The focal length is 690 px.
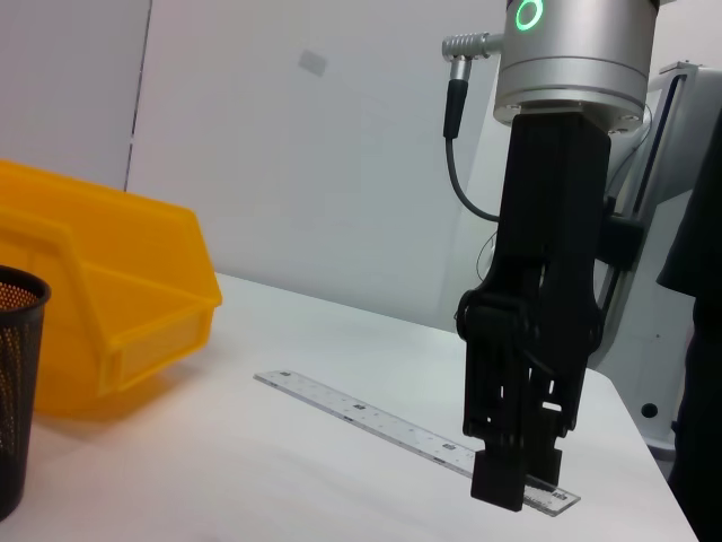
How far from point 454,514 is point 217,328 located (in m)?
0.312

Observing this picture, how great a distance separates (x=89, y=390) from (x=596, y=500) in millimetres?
331

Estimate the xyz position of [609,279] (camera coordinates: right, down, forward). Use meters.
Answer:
(0.755, 0.017, 2.037)

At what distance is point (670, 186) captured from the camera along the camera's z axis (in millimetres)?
1912

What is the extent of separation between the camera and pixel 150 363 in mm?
439

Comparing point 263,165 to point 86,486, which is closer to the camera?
point 86,486

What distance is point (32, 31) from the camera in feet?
2.025

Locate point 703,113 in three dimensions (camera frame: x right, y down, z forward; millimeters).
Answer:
(941, -432, 1866)

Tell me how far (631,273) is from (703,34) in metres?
0.952

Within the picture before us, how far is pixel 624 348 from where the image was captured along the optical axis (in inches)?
79.03

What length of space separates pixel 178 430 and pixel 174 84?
0.502m

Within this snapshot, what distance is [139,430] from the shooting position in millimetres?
425

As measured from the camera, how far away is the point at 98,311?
0.385 m

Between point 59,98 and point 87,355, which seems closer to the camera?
point 87,355

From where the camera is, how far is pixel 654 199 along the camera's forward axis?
75.85 inches

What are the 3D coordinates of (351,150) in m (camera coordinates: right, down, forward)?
(-0.002, -0.144, 0.801)

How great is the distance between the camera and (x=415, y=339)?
0.731 metres

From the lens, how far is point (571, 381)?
291mm

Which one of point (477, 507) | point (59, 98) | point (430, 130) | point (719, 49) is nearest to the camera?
point (477, 507)

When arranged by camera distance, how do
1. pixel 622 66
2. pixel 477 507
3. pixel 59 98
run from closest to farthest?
1. pixel 622 66
2. pixel 477 507
3. pixel 59 98

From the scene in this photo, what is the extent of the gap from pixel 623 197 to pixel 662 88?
319 mm

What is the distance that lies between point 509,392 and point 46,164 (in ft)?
1.899

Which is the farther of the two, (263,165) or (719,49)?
(719,49)
